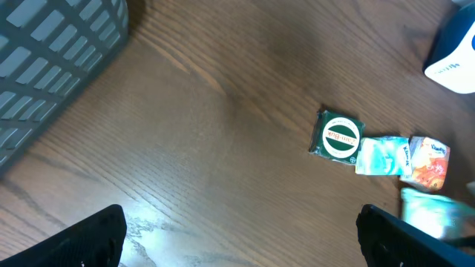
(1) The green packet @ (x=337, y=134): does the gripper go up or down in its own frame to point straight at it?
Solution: down
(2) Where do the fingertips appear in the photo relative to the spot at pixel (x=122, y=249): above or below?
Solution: above
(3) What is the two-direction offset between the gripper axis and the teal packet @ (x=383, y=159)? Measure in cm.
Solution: 20.0 to the right / 10.6 down
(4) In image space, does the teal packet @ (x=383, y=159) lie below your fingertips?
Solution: no
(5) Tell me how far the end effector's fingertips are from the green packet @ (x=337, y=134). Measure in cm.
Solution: 27.3
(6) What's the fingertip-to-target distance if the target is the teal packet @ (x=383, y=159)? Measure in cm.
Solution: 31.0
